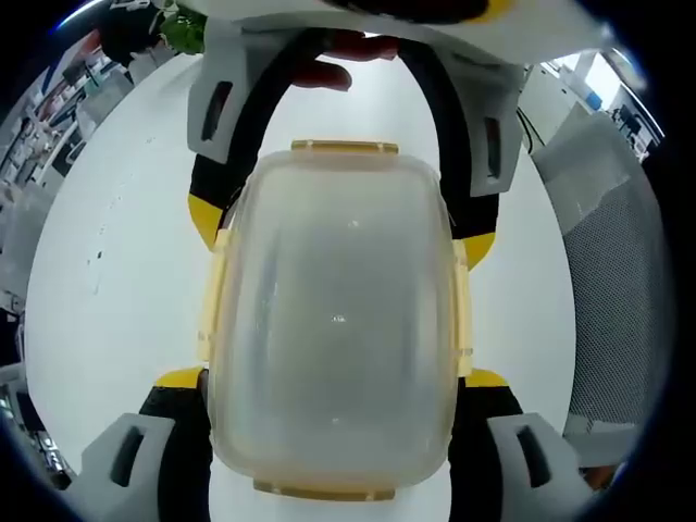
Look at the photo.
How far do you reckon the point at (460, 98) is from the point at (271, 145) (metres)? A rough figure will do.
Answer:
about 0.21 metres
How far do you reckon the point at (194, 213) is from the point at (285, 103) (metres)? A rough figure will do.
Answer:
about 0.24 metres
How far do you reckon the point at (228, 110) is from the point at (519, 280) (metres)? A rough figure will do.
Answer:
about 0.24 metres
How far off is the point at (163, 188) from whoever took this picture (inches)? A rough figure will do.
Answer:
about 8 inches
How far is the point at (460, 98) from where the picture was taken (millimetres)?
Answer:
about 50 millimetres
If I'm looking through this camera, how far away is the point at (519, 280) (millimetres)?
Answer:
about 165 millimetres
